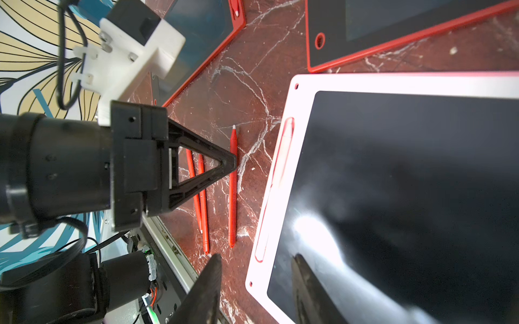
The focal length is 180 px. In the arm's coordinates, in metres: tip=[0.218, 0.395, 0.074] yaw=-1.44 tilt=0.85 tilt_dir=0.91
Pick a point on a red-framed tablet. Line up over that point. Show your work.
Red-framed tablet: pixel (354, 29)
Spot straight below the gripper: (303, 236)
Gap right in the picture ≈ 0.042 m
Gap up in the picture ≈ 0.135 m
Picture right, in the arm's axes = (cos(yaw), sin(yaw)) = (cos(-1.44), sin(-1.44)) = (0.130, -0.991)
Picture up, in the arm's axes = (-sin(yaw), cos(yaw)) = (0.991, 0.130)
Move = gap right · picture right + gap up · picture up = 0.042 · (0.130, -0.991) + 0.135 · (0.991, 0.130) = (0.139, -0.024) m
New position = tip + move = (0.218, 0.395) + (0.139, -0.024) = (0.357, 0.371) m
Distance to move = √(0.139² + (-0.024)²) = 0.141 m
Lined up before the move (within 0.02 m)? 0.141 ≥ 0.02, so no
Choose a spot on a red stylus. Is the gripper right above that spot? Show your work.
Red stylus: pixel (233, 177)
Spot straight below the gripper: (303, 236)
Gap right in the picture ≈ -0.078 m
Gap up in the picture ≈ 0.042 m
Picture right, in the arm's axes = (cos(yaw), sin(yaw)) = (cos(-1.44), sin(-1.44)) = (0.130, -0.991)
Picture up, in the arm's axes = (-sin(yaw), cos(yaw)) = (0.991, 0.130)
Move = gap right · picture right + gap up · picture up = -0.078 · (0.130, -0.991) + 0.042 · (0.991, 0.130) = (0.031, 0.083) m
New position = tip + move = (0.218, 0.395) + (0.031, 0.083) = (0.249, 0.478) m
Distance to move = √(0.031² + 0.083²) = 0.089 m
Lined up (within 0.02 m)? 0.089 ≥ 0.02, so no
